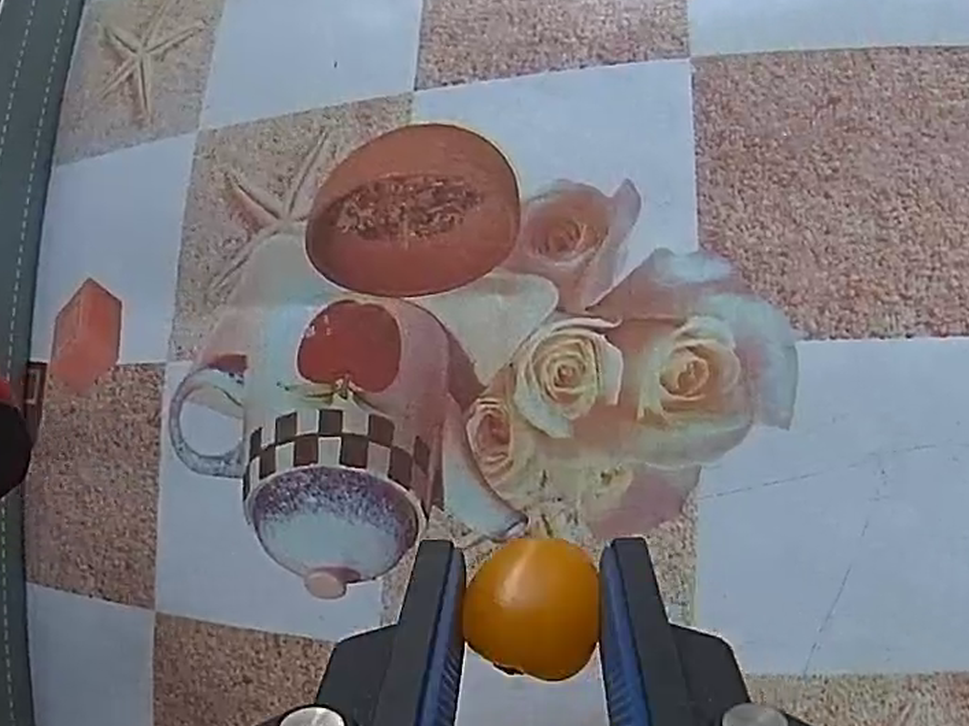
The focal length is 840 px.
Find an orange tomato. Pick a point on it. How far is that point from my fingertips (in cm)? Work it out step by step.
Where the fingertips would meet: pixel (533, 588), depth ~ 12.9 cm
Orange tomato: pixel (535, 592), depth ~ 11.4 cm
Forward = object depth - fingertip depth = 11.4 - 12.9 = -1.5 cm
Right of the fingertips ~ 0.0 cm
Down from the fingertips ~ -0.4 cm
Straight-line distance = sqrt(forward**2 + right**2 + down**2) = sqrt((-1.5)**2 + 0.0**2 + (-0.4)**2) = 1.6 cm
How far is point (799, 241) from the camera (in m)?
0.16
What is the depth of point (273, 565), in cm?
18.3
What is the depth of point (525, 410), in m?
0.17
